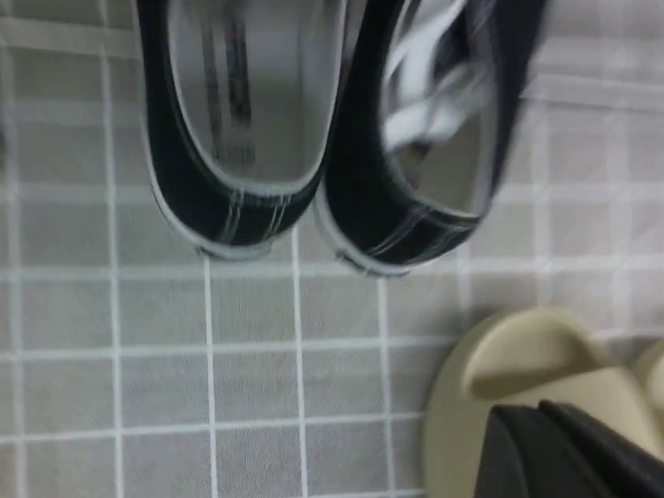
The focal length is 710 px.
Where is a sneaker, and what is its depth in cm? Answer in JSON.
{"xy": [238, 47], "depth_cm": 27.4}
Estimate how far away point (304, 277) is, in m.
0.388
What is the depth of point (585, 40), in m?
0.428
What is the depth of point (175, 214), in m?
0.270
